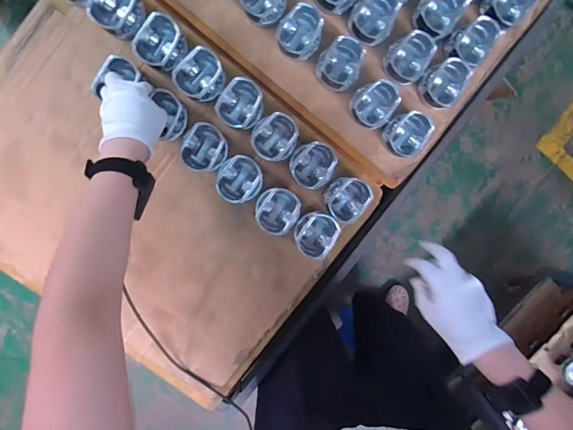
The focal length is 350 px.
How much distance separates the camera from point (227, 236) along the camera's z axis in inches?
23.88

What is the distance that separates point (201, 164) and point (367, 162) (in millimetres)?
292

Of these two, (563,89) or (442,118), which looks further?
(563,89)

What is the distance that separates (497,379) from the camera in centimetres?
40.7

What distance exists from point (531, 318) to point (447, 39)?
1036mm

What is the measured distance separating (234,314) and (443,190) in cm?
110.9

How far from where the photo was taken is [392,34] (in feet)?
2.034

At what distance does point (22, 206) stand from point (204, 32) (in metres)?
0.420

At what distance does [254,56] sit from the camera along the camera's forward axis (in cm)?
59.4

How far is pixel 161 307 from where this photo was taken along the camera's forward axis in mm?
601

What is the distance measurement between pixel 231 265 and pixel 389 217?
91.4 centimetres

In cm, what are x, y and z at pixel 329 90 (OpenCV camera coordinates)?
(7.5, -21.6, 60.4)

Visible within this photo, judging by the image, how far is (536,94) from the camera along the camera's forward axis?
52.60 inches

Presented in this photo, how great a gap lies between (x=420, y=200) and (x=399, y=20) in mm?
823

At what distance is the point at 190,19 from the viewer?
582 mm

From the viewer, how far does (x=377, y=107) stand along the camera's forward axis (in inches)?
23.48

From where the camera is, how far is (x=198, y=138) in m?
0.568

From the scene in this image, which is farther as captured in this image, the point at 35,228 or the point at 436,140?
the point at 436,140

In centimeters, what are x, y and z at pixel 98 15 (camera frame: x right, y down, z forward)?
(-28.6, -30.4, 52.7)

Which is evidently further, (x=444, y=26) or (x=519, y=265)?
(x=519, y=265)

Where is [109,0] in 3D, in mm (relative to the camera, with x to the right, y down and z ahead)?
(-268, -327, 527)

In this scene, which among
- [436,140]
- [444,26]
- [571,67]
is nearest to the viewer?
[444,26]

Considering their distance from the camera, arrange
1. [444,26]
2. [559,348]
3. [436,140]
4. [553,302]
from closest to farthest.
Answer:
[444,26], [436,140], [559,348], [553,302]
